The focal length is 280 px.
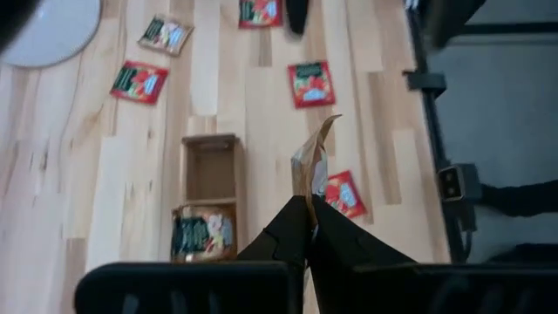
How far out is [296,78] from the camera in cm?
44.6

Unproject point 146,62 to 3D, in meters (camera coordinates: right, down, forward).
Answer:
(-0.219, -0.158, 0.457)

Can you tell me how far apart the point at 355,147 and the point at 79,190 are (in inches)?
15.98

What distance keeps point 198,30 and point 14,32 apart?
300 mm

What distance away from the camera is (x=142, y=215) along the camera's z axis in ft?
1.296

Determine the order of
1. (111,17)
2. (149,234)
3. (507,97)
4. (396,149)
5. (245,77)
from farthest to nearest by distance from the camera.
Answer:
(507,97) → (111,17) → (245,77) → (396,149) → (149,234)

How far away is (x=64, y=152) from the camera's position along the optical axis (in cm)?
41.9

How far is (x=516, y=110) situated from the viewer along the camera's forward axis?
1226 millimetres

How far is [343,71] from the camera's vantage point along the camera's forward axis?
1.483ft

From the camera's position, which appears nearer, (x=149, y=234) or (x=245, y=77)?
(x=149, y=234)

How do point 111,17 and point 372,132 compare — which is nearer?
point 372,132

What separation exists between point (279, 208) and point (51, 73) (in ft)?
1.401

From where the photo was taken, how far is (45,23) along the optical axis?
1.531 feet

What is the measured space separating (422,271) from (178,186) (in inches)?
16.01

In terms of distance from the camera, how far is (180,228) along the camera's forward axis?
328mm

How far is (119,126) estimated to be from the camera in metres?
0.429

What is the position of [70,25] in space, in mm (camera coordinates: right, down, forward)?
(-352, -224, 467)
